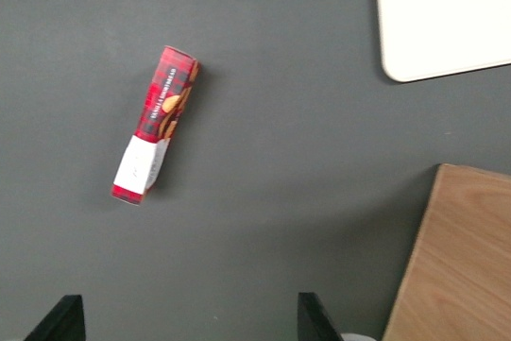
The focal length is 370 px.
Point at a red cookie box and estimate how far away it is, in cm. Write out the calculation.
Pixel: (156, 127)
Endpoints: (127, 201), (183, 52)
Apparent span = sqrt((183 - 127)^2 + (201 - 52)^2) = 159 px
True span: about 20.7 cm
Distance from the camera = focal length * true span / apparent span = 370 * 20.7 / 159 = 48.2 cm
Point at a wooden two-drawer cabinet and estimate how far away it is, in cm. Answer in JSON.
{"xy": [464, 278], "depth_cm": 48.1}
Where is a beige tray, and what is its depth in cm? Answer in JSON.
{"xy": [448, 4], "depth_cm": 52.6}
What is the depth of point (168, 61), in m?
0.457
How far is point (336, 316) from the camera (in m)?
0.638
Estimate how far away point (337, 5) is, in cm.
52.9
